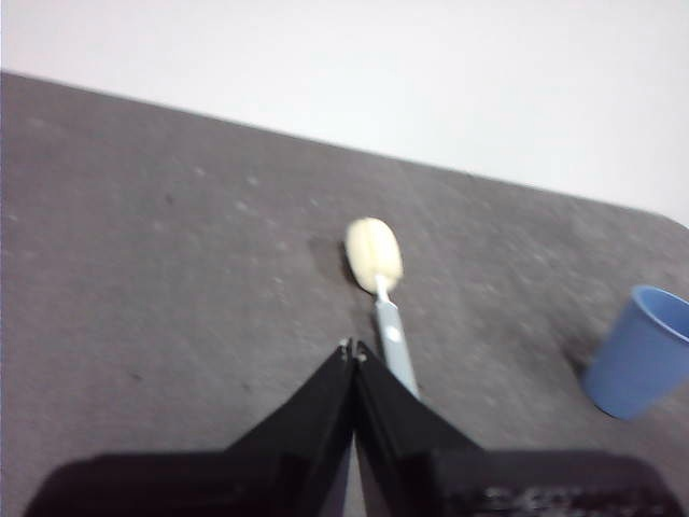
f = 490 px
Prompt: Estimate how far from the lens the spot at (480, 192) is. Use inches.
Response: around 33.3 in

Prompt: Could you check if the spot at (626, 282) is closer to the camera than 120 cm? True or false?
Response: true

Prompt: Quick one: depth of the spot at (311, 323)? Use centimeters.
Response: around 42.9 cm

